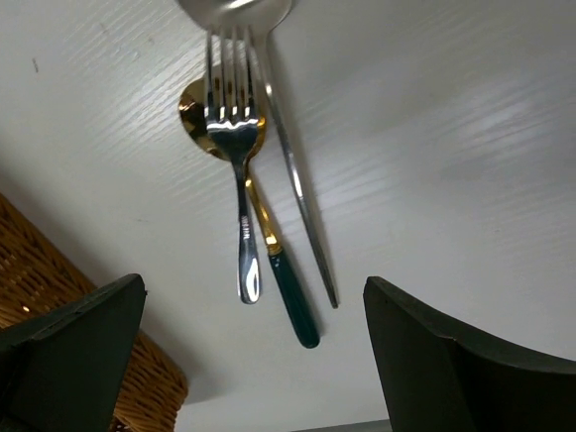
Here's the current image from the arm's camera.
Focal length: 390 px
Would the gold spoon seen at <191, 101> sit on the right once the photo is rotated through 180 degrees? yes
If paint floods the photo upward from the bottom, does the slim silver utensil handle seen at <260, 42> stay clear of it longer than the silver fork seen at <231, 123>? yes
